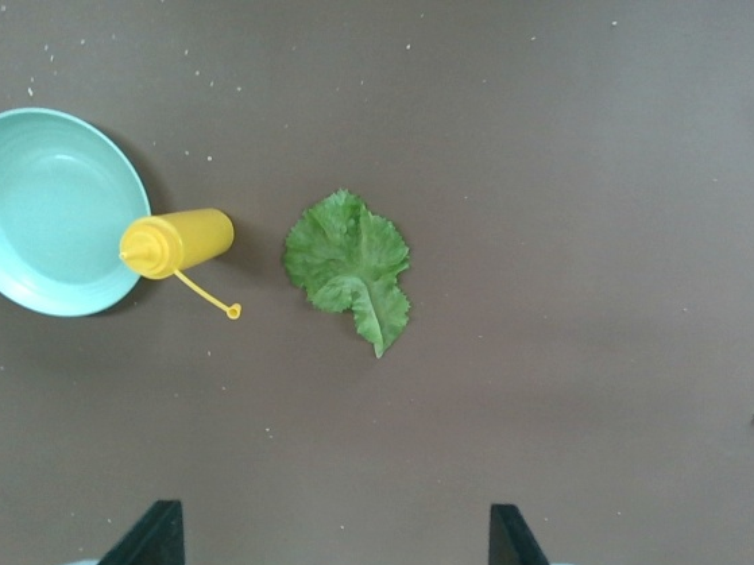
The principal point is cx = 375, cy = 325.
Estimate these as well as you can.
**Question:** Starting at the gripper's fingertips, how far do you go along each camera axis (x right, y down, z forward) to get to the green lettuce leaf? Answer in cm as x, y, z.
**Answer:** [-1.8, -13.3, 36.0]

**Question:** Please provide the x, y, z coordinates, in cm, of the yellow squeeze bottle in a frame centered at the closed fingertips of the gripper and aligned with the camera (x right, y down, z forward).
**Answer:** [-14.8, -11.9, 22.1]

